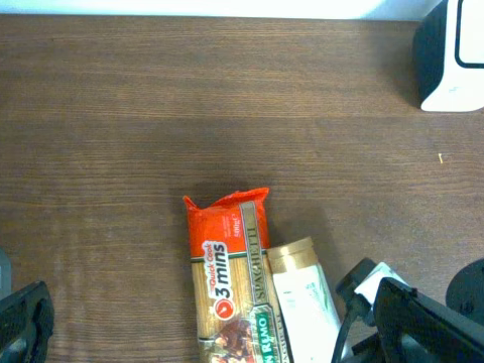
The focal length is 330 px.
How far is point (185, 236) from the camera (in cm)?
36.4
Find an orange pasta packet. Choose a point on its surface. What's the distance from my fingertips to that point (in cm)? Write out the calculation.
Where the fingertips would meet: pixel (213, 298), depth ~ 9.5 cm
Orange pasta packet: pixel (240, 331), depth ~ 31.1 cm
Ahead = object depth - fingertip depth = 31.1 - 9.5 = 21.6 cm
Right of the fingertips ~ 2.4 cm
Down from the fingertips ~ 10.8 cm
Straight-line distance = sqrt(ahead**2 + right**2 + down**2) = sqrt(21.6**2 + 2.4**2 + 10.8**2) = 24.3 cm
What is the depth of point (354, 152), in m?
0.41
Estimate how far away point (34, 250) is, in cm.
34.9
